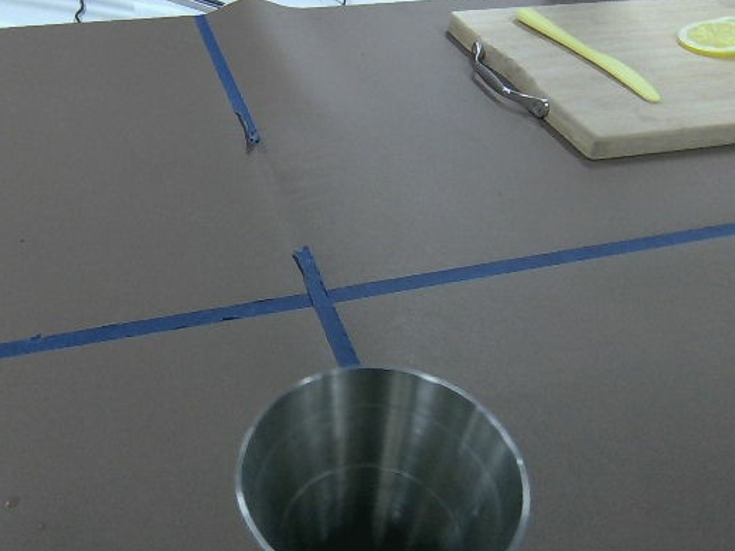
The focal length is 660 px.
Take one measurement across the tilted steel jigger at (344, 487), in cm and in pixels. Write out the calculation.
Physical span ≈ 7.5 cm
Edge pixels: (236, 485), (528, 493)
Span in pixels = √((528 - 236)² + (493 - 485)²) = 292 px
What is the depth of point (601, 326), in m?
0.324
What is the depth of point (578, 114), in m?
0.451
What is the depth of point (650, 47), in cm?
54.5
